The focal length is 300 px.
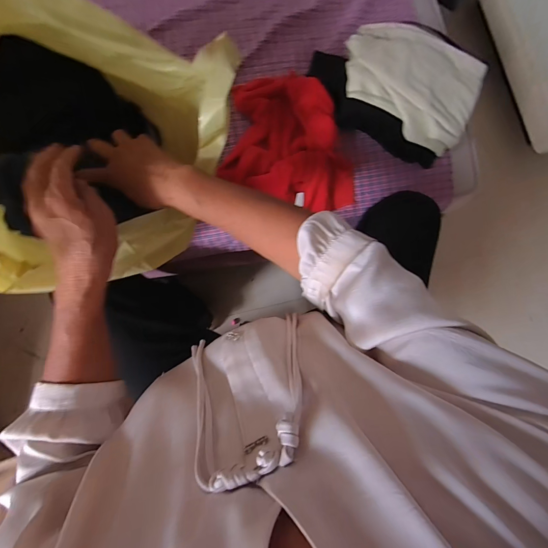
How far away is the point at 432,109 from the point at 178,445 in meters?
0.570

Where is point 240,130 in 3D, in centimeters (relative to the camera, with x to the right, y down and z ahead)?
(-6.2, -26.7, 55.4)

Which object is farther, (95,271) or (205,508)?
(95,271)

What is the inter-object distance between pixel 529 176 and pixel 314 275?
1.202 m

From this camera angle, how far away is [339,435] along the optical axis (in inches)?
6.88

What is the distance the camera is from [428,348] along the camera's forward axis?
20.4cm

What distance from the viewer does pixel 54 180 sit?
288mm

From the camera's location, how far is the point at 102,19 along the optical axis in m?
0.286

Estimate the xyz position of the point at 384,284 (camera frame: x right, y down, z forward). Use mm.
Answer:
(92, 8, 248)

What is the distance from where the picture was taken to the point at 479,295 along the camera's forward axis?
120.6 centimetres

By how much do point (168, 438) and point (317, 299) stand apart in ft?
0.588

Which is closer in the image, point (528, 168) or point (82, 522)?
point (82, 522)

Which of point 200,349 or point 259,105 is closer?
point 200,349

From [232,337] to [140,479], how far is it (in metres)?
0.128

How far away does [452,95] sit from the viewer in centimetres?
48.3

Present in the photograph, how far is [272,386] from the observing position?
0.240 metres

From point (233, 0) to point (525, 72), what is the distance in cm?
96.4

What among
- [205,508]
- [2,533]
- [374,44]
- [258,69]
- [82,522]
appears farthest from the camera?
[258,69]

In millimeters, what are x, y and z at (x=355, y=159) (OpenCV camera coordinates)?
(157, -219, 570)

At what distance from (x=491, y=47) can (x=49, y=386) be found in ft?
5.006

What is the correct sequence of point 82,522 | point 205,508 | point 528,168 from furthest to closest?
1. point 528,168
2. point 82,522
3. point 205,508

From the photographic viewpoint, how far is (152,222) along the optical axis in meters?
0.397

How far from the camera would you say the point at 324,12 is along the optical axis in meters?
0.593
